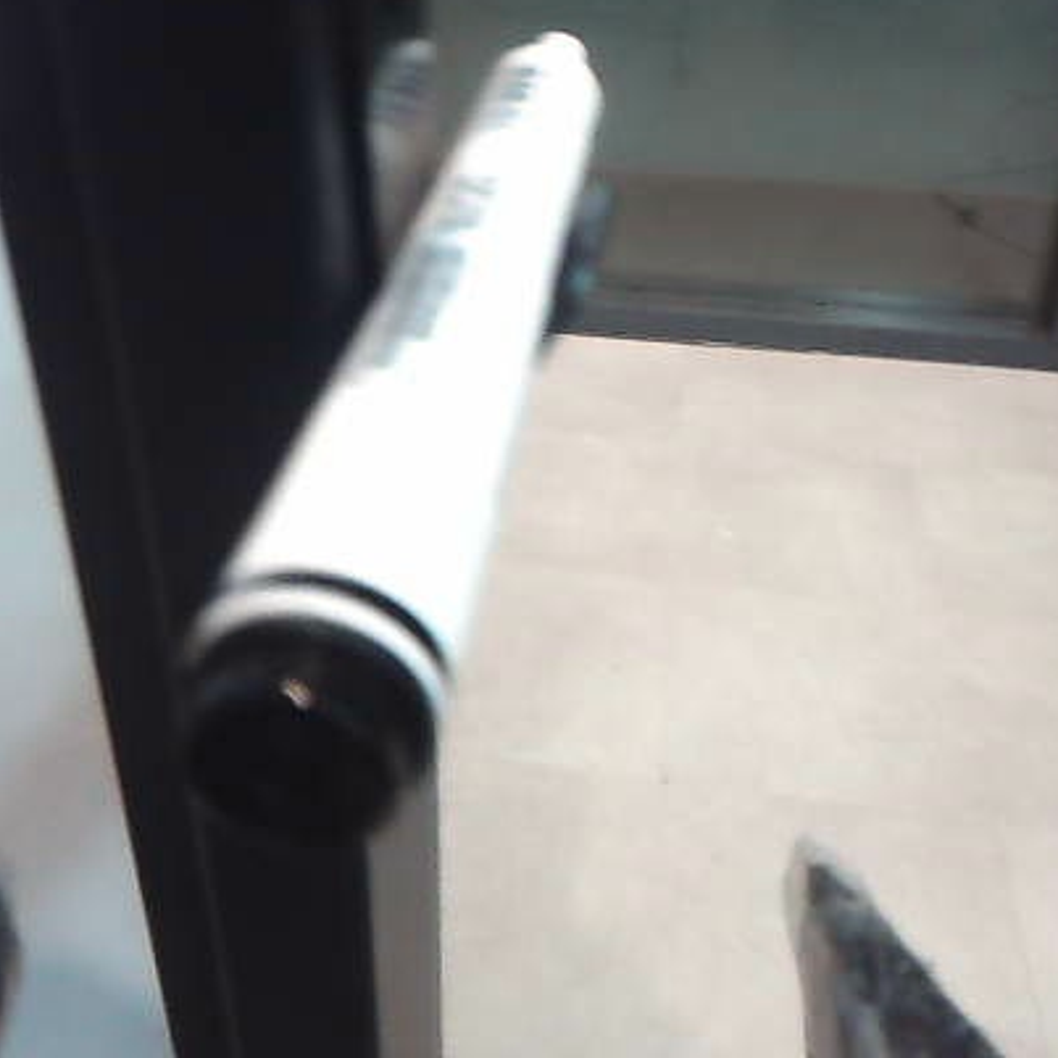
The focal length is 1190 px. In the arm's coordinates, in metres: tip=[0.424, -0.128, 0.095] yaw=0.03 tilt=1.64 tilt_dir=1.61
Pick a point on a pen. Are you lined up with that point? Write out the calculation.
Pen: pixel (409, 390)
Going straight down, the gripper lands at: (403, 888)
Error right in the image ≈ -0.001 m
Error up in the image ≈ 0.008 m
Image right, in the arm's axes = (cos(yaw), sin(yaw)) = (cos(0.03), sin(0.03)) = (1.000, 0.030)
Image up, in the arm's axes = (-sin(yaw), cos(yaw)) = (-0.030, 1.000)
Move = error right · image right + error up · image up = -0.001 · (1.000, 0.030) + 0.008 · (-0.030, 1.000) = (-0.001, 0.008) m
Goal = tip + move = (0.424, -0.128) + (-0.001, 0.008) = (0.423, -0.120) m
Length of the move = √((-0.001)² + 0.008²) = 0.008 m
Lined up (within 0.02 m)? 0.008 < 0.02, so yes
